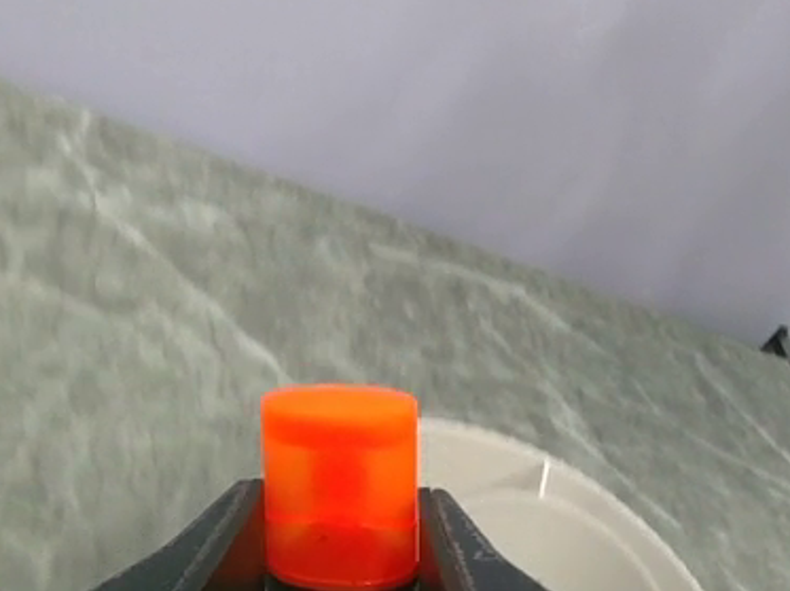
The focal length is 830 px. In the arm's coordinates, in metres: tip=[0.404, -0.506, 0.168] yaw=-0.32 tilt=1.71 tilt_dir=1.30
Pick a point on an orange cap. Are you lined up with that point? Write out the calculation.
Orange cap: pixel (339, 443)
Spot straight below the gripper: (343, 504)
Gap right in the picture ~ -0.007 m
Gap up in the picture ~ -0.005 m, after correcting for the viewing angle (in raw pixels, the point is above the landing spot)
Picture right, in the arm's axes = (cos(yaw), sin(yaw)) = (cos(-0.32), sin(-0.32)) = (0.949, -0.315)
Picture up, in the arm's axes = (-sin(yaw), cos(yaw)) = (0.315, 0.949)
Move = gap right * picture right + gap up * picture up = -0.007 * (0.949, -0.315) + (-0.005) * (0.315, 0.949) = (-0.008, -0.003) m
Goal = tip + move = (0.404, -0.506) + (-0.008, -0.003) = (0.396, -0.509) m
Length of the move = sqrt((-0.008)**2 + (-0.003)**2) = 0.009 m
Lined up (within 0.02 m)? 0.009 < 0.02, so yes
